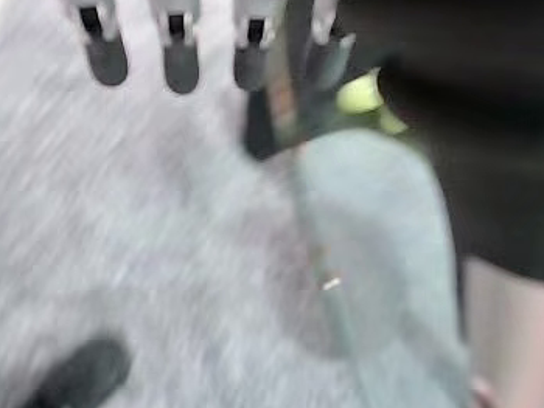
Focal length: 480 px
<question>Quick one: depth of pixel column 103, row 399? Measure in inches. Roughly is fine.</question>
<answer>I'd estimate 21in.</answer>
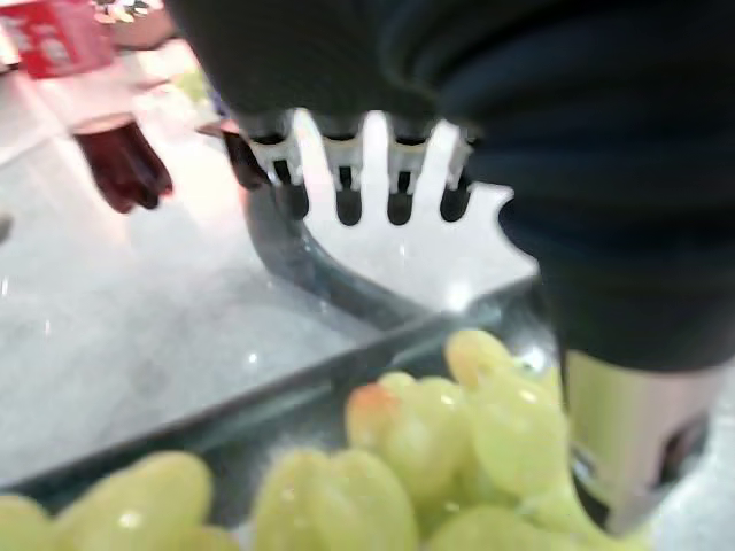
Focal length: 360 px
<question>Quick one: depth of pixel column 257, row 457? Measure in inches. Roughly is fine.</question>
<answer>I'd estimate 6in.</answer>
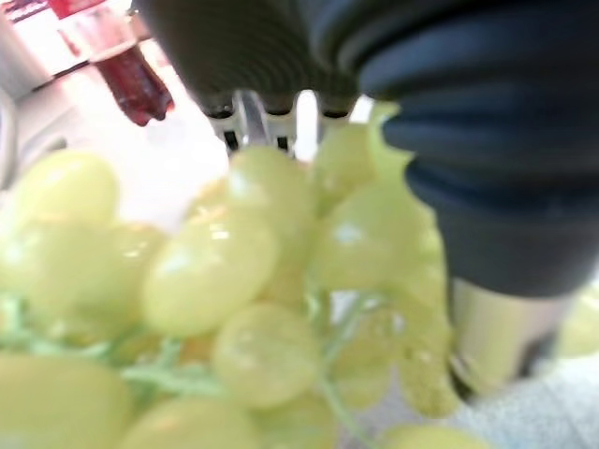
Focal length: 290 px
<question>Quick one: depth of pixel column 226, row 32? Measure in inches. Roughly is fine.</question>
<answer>I'd estimate 3in.</answer>
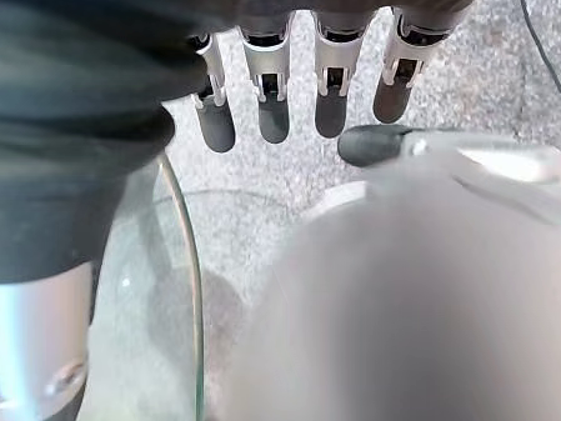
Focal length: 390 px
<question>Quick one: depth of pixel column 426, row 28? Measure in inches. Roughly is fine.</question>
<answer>I'd estimate 4in.</answer>
